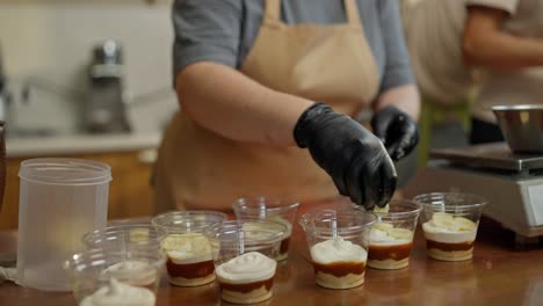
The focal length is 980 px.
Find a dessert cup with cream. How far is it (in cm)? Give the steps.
Location: (125, 237)
Opposite edges: (82, 240), (166, 234)
Apparent span = √((166 - 82)² + (240 - 234)²) = 84 px
True span ≈ 10.2 cm
Distance from the camera = focal length · true span / apparent span = 980 · 10.2 / 84 = 119.0 cm
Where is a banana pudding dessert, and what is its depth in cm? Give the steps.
Location: (339, 263)
Opposite edges: (310, 252), (364, 272)
Apparent span = √((364 - 310)² + (272 - 252)²) = 58 px
True span ≈ 7.2 cm
Distance from the camera = focal length · true span / apparent span = 980 · 7.2 / 58 = 121.7 cm
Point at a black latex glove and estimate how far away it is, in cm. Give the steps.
Location: (347, 154)
Opposite edges: (304, 111), (390, 197)
Apparent span = √((390 - 304)² + (197 - 111)²) = 122 px
True span ≈ 15.5 cm
Distance from the camera = focal length · true span / apparent span = 980 · 15.5 / 122 = 124.5 cm
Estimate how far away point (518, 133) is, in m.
1.44
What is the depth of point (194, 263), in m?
1.21
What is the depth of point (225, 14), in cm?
155.1
